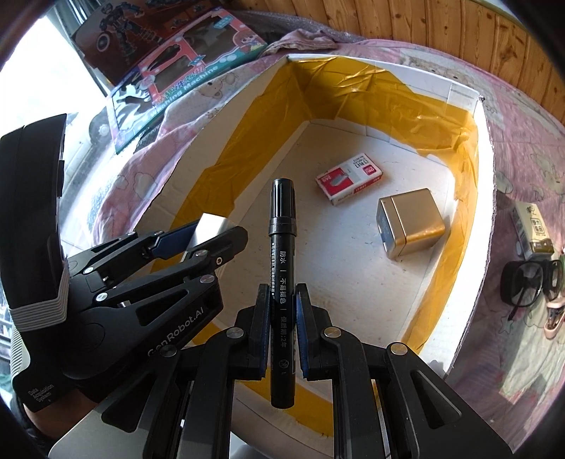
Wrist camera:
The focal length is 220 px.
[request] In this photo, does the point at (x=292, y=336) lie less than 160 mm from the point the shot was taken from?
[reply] yep
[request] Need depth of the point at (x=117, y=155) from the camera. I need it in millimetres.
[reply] 432 mm
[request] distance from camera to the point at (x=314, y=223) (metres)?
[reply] 0.237 m
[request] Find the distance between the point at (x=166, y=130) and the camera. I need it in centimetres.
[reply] 40.1 cm
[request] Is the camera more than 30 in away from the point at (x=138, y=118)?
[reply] nope
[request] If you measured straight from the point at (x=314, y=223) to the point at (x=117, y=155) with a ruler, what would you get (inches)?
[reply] 21.5 in
